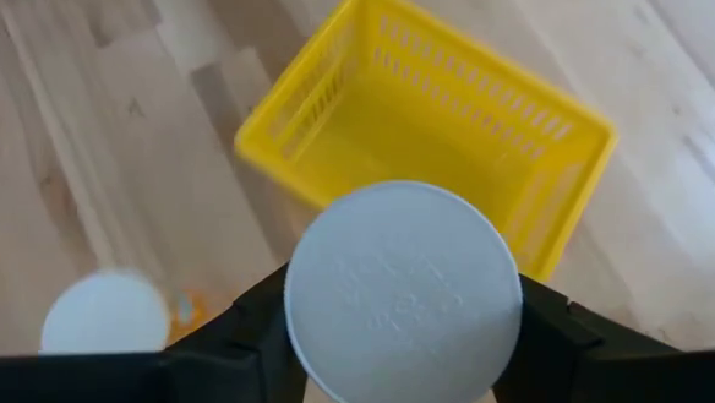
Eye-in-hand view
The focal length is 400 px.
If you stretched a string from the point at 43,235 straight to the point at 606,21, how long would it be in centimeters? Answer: about 38.0 centimetres
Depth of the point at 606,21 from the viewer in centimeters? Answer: about 27.2 centimetres
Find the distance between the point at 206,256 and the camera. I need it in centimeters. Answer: about 22.2 centimetres
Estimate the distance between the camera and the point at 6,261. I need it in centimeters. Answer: about 21.5 centimetres
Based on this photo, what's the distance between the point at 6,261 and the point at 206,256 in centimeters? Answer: about 10.7 centimetres
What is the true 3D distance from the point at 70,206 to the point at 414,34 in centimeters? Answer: about 21.4 centimetres
